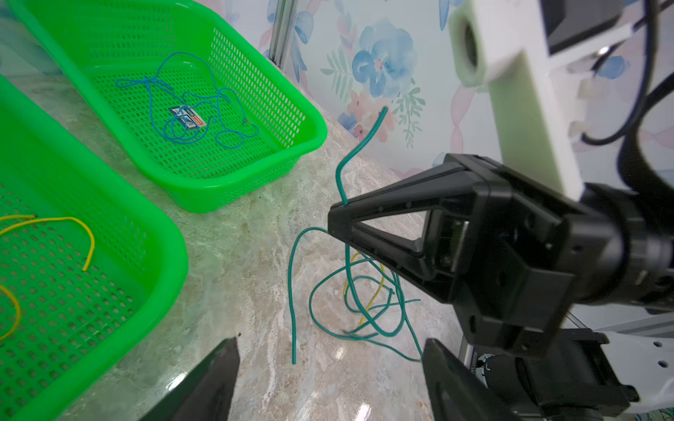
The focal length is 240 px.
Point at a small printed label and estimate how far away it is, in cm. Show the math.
Position in the image: (193, 121)
Opposite edges: (177, 106), (198, 127)
Apparent size = sqrt((198 - 177)^2 + (127 - 106)^2) = 30 px
Physical size ≈ 5.1 cm
Distance = focal length * physical size / apparent size = 240 * 5.1 / 30 = 40.8 cm
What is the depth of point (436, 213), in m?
0.123
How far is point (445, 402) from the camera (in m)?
0.079
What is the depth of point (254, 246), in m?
0.321
